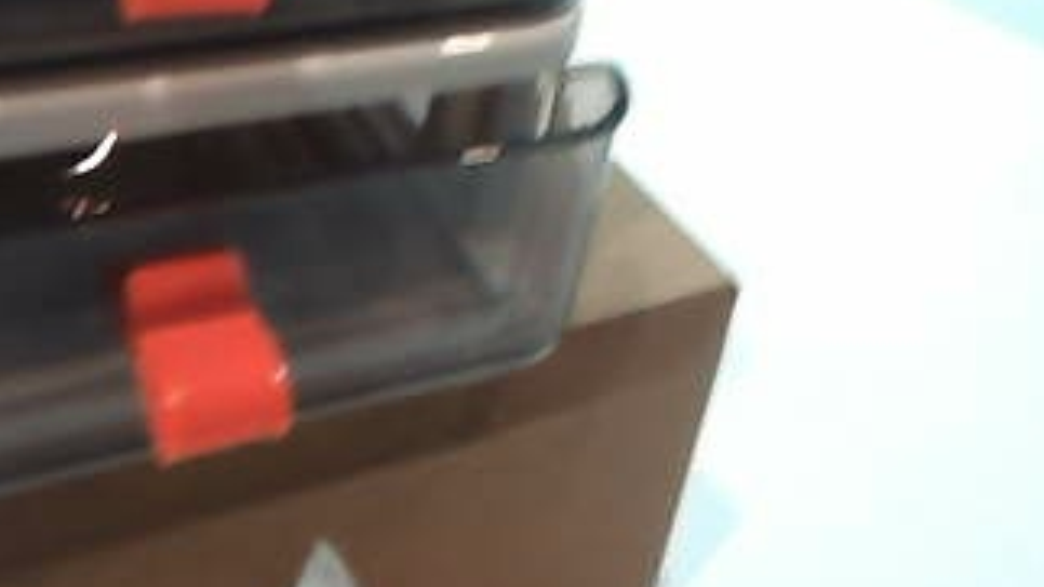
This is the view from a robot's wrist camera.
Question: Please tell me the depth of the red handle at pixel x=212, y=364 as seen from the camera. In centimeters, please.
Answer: The depth is 18.3 cm.

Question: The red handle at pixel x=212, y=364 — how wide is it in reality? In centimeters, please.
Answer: My estimate is 1.8 cm.

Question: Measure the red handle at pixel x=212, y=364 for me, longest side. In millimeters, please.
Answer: 26 mm.

